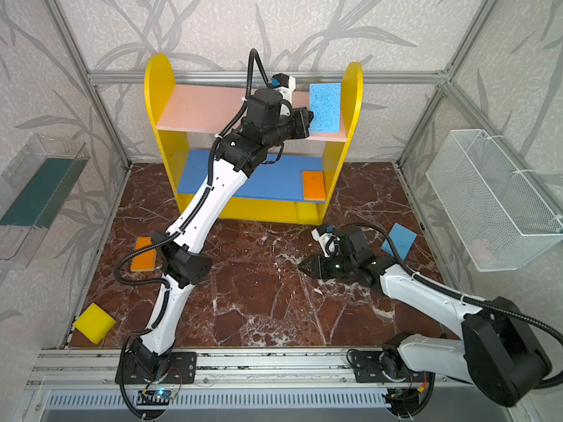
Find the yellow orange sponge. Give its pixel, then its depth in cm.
(313, 181), 95.9 cm
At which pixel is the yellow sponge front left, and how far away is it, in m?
(95, 323), 0.809 m
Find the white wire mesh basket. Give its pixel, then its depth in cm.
(501, 218), 64.2 cm
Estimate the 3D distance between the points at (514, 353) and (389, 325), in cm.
42.1
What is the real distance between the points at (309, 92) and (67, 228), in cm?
82.6
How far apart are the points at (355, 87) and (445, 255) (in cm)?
73.1
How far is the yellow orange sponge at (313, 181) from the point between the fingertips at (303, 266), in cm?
27.7
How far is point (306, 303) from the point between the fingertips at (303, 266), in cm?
11.1
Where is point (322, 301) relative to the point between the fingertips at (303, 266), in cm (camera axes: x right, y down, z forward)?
5.9, 10.6, 0.6
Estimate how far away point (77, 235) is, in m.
0.949
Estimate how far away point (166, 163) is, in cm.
85.9
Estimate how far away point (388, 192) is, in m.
1.146
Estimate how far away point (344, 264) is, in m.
0.728
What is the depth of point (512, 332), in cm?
45.6
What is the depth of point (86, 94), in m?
0.988
